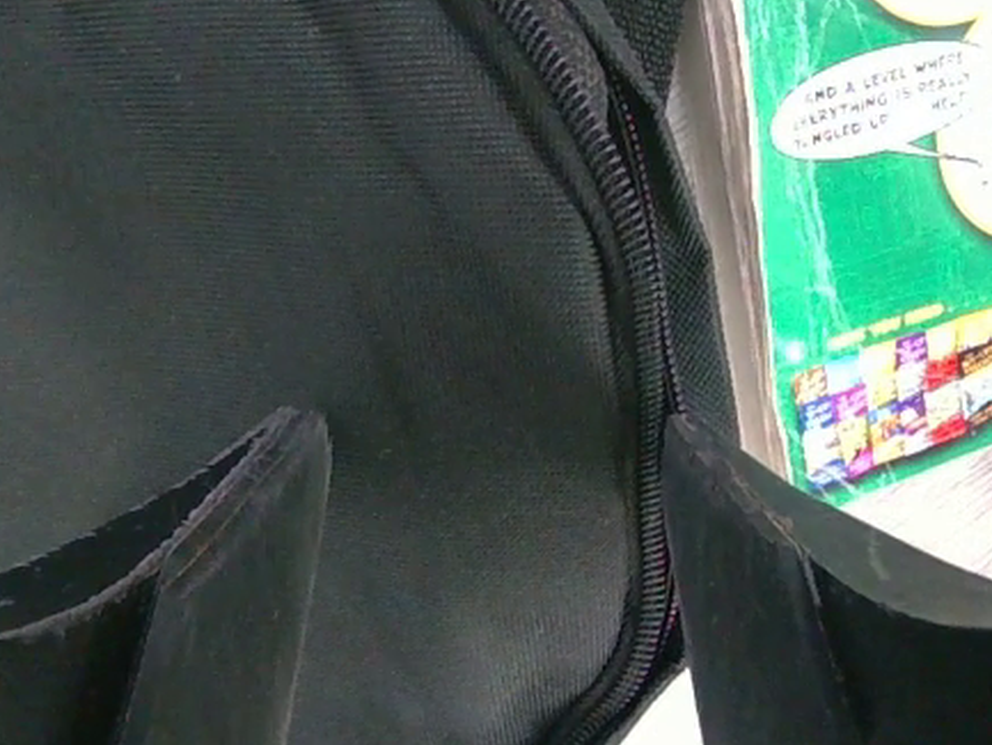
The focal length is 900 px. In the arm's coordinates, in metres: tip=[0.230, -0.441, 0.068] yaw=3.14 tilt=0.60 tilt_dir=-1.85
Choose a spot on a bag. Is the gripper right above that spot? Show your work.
Bag: pixel (248, 324)
Going straight down, the gripper lands at: (470, 380)
Gap right in the picture ≈ -0.040 m
Gap up in the picture ≈ 0.014 m
Picture right, in the arm's axes = (cos(yaw), sin(yaw)) = (cos(3.14), sin(3.14)) = (-1.000, 0.002)
Picture up, in the arm's axes = (-sin(yaw), cos(yaw)) = (-0.002, -1.000)
Move = gap right × picture right + gap up × picture up = -0.040 × (-1.000, 0.002) + 0.014 × (-0.002, -1.000) = (0.040, -0.014) m
Goal = tip + move = (0.230, -0.441) + (0.040, -0.014) = (0.270, -0.455) m
Distance to move = √(0.040² + (-0.014)²) = 0.042 m
Lined up (within 0.02 m)? 0.042 ≥ 0.02, so no
